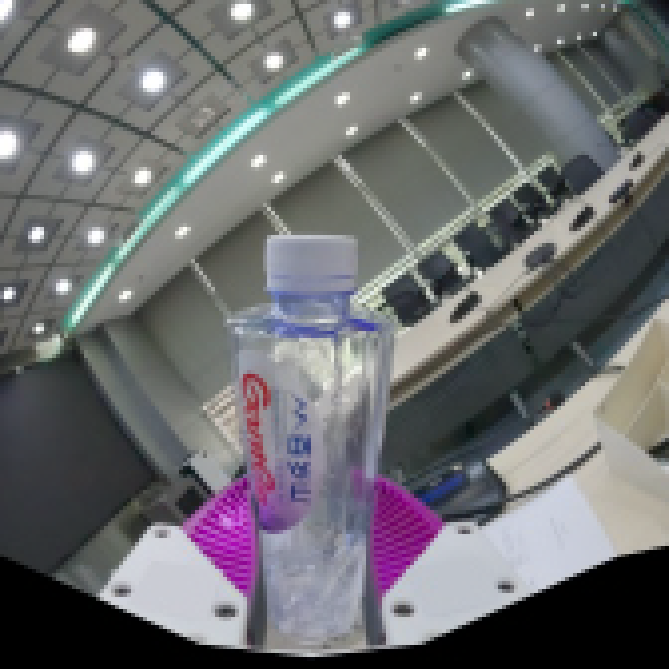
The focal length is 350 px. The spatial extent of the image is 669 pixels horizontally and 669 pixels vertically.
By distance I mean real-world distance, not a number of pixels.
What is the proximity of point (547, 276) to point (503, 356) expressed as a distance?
23.32 inches

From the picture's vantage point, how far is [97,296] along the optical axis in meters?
3.547

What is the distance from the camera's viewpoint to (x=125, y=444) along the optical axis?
3804 mm

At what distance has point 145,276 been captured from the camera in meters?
4.213

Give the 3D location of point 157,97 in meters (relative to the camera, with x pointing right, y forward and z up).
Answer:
(-1.146, 1.675, 1.598)

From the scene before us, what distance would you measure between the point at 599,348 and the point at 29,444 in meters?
5.170

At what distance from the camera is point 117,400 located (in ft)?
12.838

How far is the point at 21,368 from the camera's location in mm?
2818

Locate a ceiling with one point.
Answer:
(65, 97)

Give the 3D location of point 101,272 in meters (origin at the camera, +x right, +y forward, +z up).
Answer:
(-2.748, 3.413, 0.753)

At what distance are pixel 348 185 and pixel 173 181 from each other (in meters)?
2.839

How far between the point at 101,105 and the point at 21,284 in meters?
1.839

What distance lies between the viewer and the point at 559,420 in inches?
21.78

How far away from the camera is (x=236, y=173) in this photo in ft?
11.510

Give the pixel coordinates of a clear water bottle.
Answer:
(308, 436)

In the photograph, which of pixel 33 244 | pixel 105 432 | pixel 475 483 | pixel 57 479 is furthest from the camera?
pixel 105 432

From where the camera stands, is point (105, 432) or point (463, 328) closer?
point (463, 328)

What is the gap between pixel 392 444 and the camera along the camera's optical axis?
194.8cm

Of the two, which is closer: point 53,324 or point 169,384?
point 53,324
